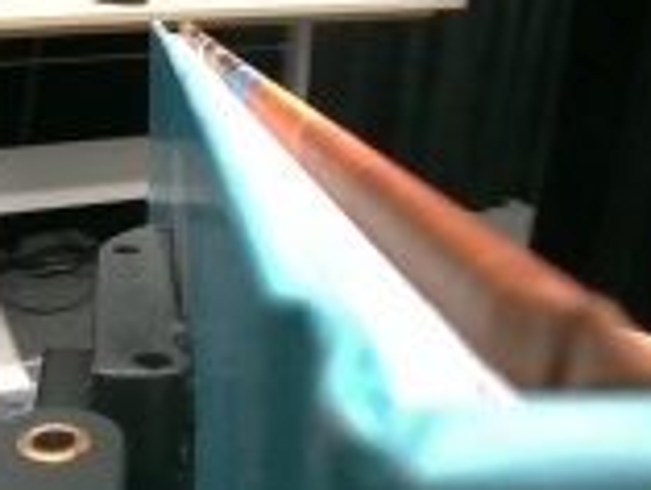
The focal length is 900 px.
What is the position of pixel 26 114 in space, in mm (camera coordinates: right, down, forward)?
(-647, -287, 1885)

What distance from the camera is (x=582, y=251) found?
1.79 meters

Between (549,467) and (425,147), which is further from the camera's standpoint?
(425,147)

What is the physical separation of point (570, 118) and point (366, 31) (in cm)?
90.0

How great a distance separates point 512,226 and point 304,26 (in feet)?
3.48

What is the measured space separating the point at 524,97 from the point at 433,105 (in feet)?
1.10

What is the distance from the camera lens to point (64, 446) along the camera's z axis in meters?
0.08

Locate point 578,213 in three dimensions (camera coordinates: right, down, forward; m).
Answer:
(0.444, -0.056, 1.766)

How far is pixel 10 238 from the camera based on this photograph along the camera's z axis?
7.370 feet

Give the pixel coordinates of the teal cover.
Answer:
[408, 438]

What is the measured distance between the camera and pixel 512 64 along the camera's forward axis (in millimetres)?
2784

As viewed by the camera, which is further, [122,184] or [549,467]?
[122,184]

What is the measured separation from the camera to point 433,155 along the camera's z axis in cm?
275.2

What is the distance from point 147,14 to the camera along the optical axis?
1476mm

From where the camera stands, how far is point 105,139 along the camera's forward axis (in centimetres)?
201.3

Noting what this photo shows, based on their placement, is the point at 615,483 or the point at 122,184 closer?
the point at 615,483

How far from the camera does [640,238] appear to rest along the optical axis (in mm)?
1711

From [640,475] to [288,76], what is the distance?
2078 mm
